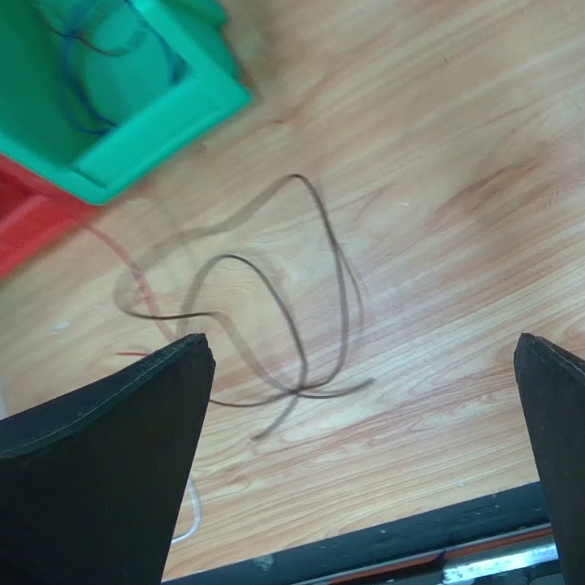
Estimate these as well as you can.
Where's the green bin at (x=166, y=96) relative to the claw, left or right?
A. left
B. right
A

If the end effector travels 0.12 m straight along where it's pointed, does it stop short of the green bin at (x=166, y=96)?
A. No
B. Yes
B

